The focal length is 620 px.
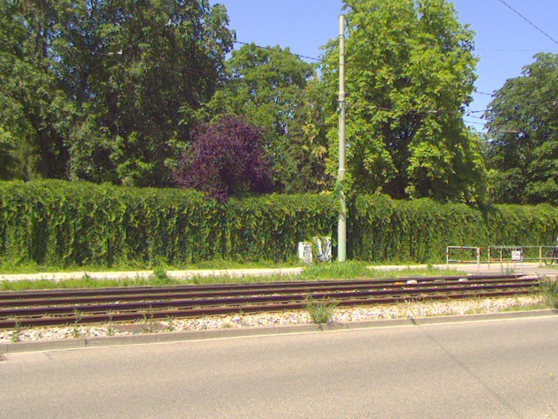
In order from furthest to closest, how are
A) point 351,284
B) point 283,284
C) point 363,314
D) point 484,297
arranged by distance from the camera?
point 351,284 > point 283,284 > point 484,297 > point 363,314

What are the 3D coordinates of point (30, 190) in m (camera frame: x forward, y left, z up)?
(19.70, 8.17, 0.60)

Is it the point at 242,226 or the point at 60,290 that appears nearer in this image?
the point at 60,290

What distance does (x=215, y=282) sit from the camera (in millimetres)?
16867

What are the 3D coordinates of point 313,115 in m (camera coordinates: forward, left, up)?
(46.32, -2.52, 6.71)

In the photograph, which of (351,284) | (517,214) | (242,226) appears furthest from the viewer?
(517,214)

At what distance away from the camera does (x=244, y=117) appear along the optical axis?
27.3 metres

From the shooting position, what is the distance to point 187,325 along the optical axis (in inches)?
352

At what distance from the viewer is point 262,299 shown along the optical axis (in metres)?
13.9

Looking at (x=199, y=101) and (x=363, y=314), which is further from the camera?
(x=199, y=101)

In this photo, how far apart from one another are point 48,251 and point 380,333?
1411cm

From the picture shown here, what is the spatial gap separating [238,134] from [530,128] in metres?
32.2

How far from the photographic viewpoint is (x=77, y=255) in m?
20.7

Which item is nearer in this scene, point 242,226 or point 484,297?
point 484,297

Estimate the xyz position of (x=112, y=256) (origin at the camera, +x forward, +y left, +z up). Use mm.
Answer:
(21257, 5857, -1587)

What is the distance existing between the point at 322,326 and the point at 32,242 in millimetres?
13332

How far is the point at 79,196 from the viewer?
20651 mm

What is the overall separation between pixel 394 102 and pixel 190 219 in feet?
45.6

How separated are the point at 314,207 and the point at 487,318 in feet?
51.2

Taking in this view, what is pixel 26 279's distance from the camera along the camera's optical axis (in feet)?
49.6

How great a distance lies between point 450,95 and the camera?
1322 inches

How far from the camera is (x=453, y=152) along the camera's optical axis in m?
33.2

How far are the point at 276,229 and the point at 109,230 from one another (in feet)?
23.7
